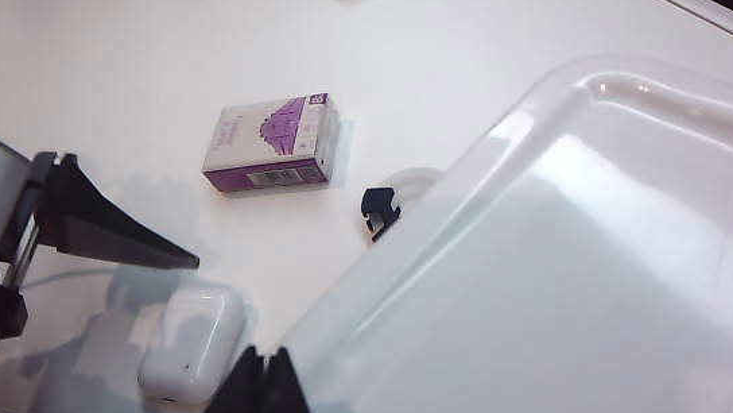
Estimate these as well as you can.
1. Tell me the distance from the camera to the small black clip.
311mm
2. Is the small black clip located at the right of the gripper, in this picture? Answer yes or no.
yes
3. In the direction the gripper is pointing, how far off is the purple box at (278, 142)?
237mm
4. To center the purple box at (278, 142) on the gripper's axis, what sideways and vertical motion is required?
24mm left / 107mm down
